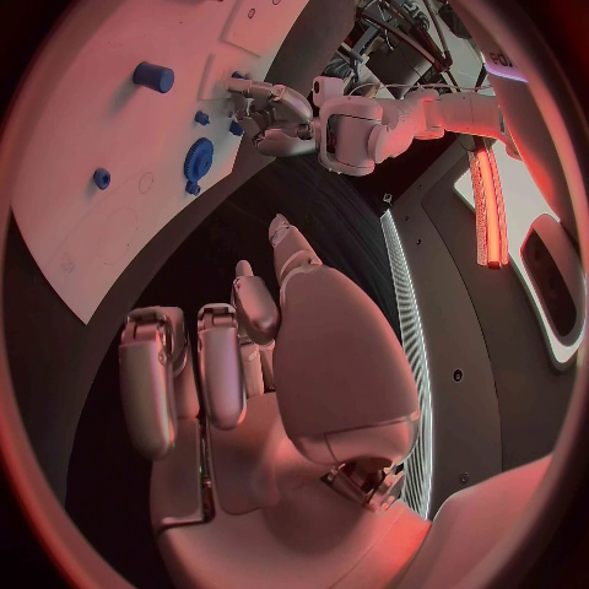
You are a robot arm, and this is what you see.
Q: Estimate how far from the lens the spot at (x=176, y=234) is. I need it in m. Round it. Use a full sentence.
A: From where the picture was taken, the spot at (x=176, y=234) is about 0.29 m away.
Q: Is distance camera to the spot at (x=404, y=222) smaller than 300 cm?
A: yes
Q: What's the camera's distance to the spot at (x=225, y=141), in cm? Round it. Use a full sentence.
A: The distance from the camera to the spot at (x=225, y=141) is 25 cm.
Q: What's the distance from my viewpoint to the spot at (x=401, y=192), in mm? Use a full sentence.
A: Measured from the camera, the spot at (x=401, y=192) is 2296 mm away.
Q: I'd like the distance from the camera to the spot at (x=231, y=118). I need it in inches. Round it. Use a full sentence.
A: Measured from the camera, the spot at (x=231, y=118) is 9 in away.
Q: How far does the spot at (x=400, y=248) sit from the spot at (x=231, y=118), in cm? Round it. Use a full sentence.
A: The spot at (x=231, y=118) and the spot at (x=400, y=248) are 235 cm apart.
